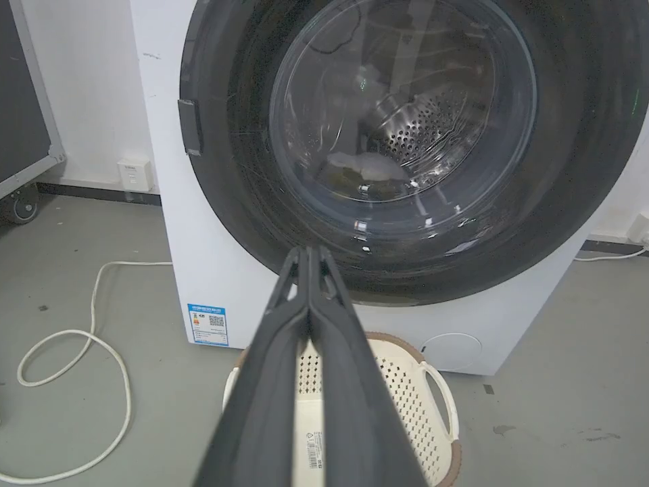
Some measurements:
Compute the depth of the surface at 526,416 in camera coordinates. 24.7 in.
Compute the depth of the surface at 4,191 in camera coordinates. 32.2 in.
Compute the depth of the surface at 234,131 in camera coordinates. 15.1 in.
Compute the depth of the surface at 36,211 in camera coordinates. 39.5 in.
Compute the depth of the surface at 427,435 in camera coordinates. 19.0 in.
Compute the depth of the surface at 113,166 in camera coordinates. 40.6 in.
